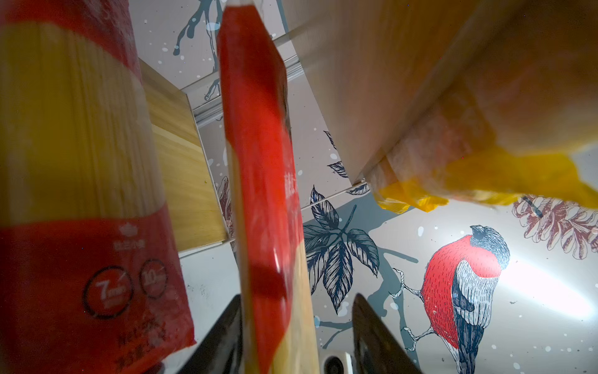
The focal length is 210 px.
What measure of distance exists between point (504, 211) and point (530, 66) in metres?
0.688

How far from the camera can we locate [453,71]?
1.98 inches

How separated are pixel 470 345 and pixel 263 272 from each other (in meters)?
0.725

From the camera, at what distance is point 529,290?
0.511 m

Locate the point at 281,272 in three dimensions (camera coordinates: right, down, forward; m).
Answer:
(-0.006, 0.032, 0.079)

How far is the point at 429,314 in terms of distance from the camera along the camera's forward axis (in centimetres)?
54.5

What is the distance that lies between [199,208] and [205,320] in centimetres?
27.2

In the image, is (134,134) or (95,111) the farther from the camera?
(134,134)

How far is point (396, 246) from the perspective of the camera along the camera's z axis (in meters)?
0.566

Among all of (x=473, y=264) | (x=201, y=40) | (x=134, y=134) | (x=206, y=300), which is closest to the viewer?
(x=134, y=134)

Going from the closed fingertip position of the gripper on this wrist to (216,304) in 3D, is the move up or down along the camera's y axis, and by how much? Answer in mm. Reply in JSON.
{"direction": "down", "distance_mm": 184}

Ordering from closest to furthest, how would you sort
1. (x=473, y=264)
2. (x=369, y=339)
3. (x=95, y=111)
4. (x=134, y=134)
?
(x=369, y=339), (x=95, y=111), (x=134, y=134), (x=473, y=264)

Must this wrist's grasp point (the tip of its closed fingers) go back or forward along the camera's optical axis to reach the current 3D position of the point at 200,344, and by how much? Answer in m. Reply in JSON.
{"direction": "back", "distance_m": 0.027}

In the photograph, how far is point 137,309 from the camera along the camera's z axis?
0.349 feet

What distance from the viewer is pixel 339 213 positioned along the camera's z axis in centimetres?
59.8

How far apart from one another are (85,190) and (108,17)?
136 millimetres

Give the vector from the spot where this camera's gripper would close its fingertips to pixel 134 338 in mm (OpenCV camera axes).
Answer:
(-77, 19, 6)

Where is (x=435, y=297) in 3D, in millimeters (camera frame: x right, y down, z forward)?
(357, 278, 544)

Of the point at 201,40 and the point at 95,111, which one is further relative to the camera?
the point at 201,40

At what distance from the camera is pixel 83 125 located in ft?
0.366

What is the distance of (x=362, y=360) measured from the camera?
0.082m

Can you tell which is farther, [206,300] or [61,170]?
[206,300]

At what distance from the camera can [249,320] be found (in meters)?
0.074

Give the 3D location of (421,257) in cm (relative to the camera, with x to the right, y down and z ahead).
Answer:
(32.6, 18.4, 55.4)

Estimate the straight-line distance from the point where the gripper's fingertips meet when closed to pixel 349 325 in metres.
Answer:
0.596

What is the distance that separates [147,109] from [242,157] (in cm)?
14.5

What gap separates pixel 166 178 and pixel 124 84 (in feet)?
0.255
